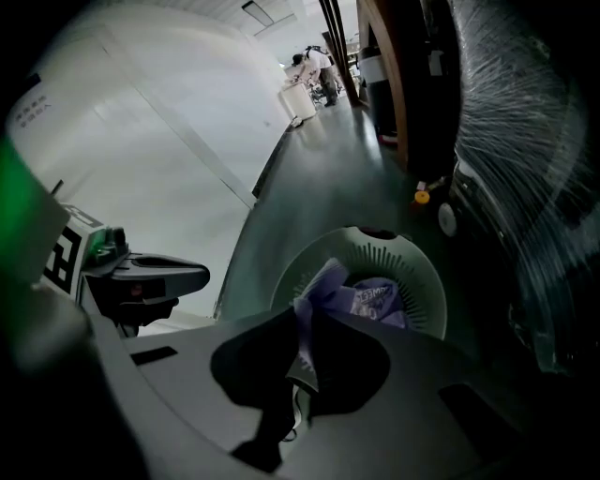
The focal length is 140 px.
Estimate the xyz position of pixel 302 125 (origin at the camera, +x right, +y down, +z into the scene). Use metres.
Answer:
(-0.038, -2.059, 2.131)

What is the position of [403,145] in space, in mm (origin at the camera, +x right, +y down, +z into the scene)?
(541, -515, 595)

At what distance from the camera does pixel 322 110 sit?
230.5 centimetres

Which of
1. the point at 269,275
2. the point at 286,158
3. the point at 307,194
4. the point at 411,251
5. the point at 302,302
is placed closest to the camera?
the point at 302,302

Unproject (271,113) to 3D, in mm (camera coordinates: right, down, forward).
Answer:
(-499, -1908, 1696)

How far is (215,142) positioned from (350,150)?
1.076 m

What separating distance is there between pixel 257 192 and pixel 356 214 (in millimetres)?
951

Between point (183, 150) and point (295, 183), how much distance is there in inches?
32.78

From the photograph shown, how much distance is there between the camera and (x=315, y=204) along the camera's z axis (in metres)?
0.845

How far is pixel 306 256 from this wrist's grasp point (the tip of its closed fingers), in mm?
232

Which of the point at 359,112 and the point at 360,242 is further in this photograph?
the point at 359,112

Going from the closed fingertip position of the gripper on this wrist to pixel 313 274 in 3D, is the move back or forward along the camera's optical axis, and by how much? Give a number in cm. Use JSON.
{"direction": "forward", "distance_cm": 28.1}

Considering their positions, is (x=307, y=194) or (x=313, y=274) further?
(x=307, y=194)

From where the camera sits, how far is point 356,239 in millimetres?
334

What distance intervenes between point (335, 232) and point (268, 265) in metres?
0.537

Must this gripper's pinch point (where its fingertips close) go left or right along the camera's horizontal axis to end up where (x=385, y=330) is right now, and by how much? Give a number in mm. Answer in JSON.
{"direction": "right", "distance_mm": 49}

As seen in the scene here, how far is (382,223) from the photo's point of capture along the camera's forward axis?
0.587 meters

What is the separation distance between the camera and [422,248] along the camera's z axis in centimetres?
45.6

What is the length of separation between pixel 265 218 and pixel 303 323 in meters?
0.968

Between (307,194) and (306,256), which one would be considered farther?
(307,194)

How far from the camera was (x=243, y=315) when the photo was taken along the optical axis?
26.12 inches

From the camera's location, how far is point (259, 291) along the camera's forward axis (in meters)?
0.698

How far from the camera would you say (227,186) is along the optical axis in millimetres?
963

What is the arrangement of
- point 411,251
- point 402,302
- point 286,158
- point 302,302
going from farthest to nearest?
point 286,158 > point 402,302 > point 411,251 > point 302,302

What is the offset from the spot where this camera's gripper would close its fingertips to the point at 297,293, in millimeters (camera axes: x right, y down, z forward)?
(-11, 92, 260)

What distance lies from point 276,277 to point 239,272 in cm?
30.4

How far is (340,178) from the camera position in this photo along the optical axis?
0.872m
